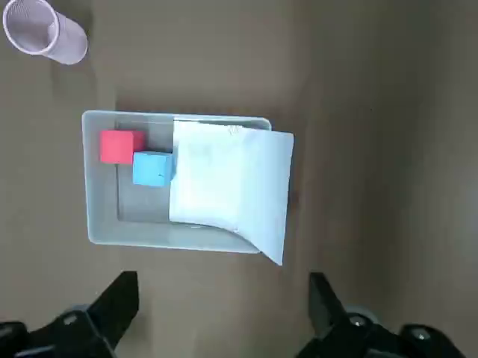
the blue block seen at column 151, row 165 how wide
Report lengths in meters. It's about 0.072 meters across.
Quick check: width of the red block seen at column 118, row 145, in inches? About 3.2 inches, judging by the image.
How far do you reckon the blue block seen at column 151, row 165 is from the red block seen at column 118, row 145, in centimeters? 7.3 centimeters or so.
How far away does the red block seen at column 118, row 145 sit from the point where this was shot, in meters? The red block seen at column 118, row 145 sits about 0.538 meters away.
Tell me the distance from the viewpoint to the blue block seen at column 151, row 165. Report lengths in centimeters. 54.5 centimeters or so.
